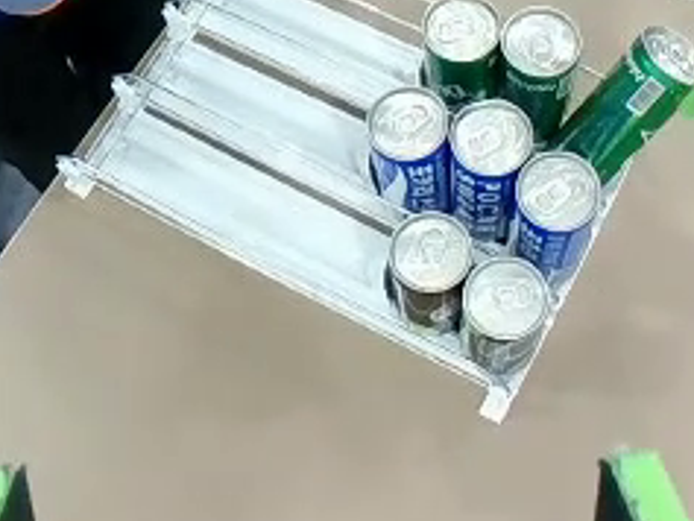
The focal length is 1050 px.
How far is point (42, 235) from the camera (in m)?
0.801
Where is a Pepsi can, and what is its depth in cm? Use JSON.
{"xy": [408, 127], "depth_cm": 65.1}
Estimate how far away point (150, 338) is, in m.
0.761
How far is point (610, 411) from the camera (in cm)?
70.3
